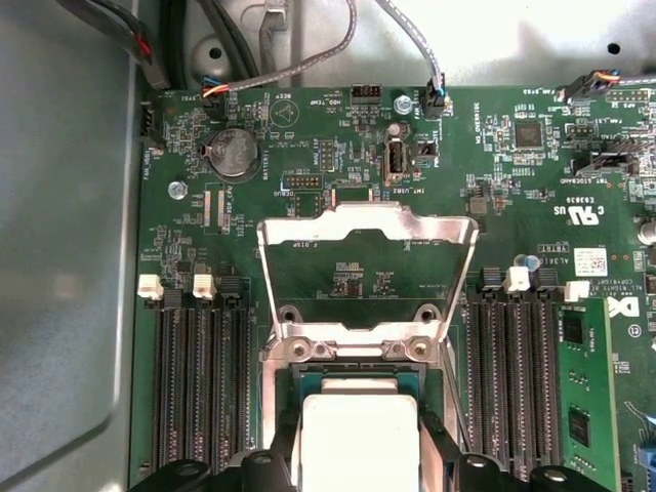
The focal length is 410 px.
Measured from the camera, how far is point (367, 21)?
18.9cm

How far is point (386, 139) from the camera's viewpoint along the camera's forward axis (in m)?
0.16

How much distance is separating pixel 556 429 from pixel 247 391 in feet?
0.39

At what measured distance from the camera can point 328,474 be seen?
0.14m

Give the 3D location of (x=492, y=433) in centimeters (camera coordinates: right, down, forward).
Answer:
(6.3, 7.0, 15.4)

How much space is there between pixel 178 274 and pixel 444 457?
0.12 m

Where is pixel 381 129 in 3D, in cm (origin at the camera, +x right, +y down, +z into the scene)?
(2.2, -5.1, 16.9)

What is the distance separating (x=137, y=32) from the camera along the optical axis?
147 millimetres

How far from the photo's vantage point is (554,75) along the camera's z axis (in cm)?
18.5

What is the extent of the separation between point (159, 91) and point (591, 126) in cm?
18.3

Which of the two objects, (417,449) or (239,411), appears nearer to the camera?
(417,449)

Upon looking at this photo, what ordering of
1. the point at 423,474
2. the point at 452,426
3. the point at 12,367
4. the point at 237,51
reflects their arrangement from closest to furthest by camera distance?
the point at 12,367, the point at 423,474, the point at 452,426, the point at 237,51

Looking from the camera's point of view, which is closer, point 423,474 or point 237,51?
point 423,474

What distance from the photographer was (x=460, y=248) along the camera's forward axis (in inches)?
6.48

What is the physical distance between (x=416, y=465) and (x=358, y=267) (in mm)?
74

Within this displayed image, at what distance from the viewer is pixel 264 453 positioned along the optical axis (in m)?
0.11

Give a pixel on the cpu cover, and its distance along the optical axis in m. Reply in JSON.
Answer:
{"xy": [368, 220], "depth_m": 0.109}

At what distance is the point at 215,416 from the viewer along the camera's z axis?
0.16m
